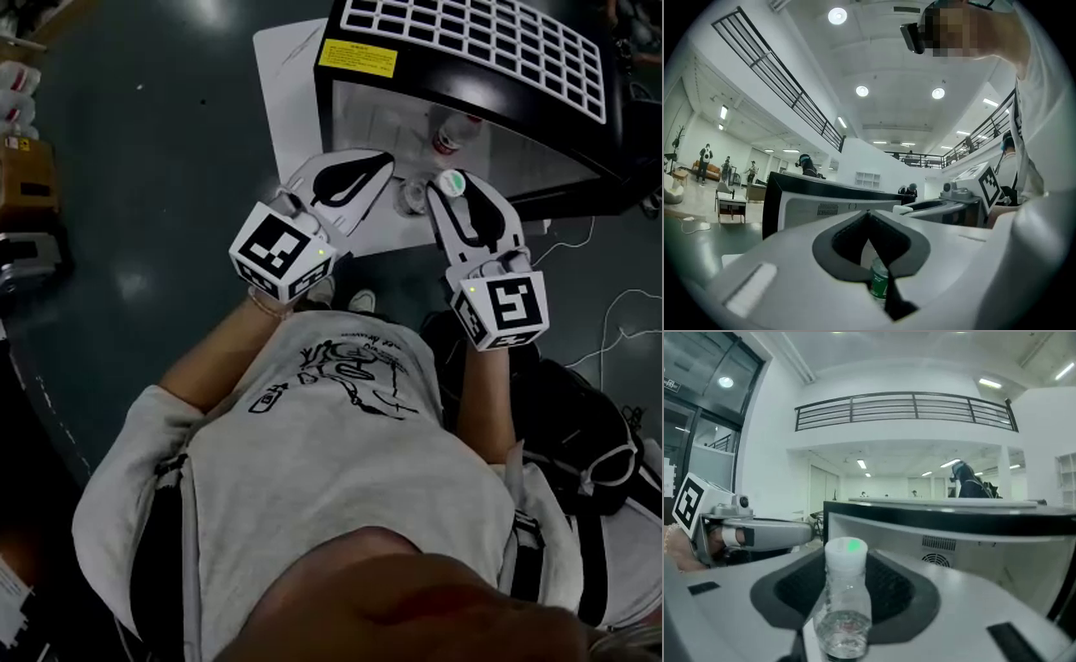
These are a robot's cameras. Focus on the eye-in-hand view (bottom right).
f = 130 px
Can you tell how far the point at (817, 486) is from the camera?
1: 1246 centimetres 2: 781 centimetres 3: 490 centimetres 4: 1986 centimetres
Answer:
3
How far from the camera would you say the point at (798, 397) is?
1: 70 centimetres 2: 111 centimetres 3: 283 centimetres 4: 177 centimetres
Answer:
3
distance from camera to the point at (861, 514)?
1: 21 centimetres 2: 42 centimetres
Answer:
1
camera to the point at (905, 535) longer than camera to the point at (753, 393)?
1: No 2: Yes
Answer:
1
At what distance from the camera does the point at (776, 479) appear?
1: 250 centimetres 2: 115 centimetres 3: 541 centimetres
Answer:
1
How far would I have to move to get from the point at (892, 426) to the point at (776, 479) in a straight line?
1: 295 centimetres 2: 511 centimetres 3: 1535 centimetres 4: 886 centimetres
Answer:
1
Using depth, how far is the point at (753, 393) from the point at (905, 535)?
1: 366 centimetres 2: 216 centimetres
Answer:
1
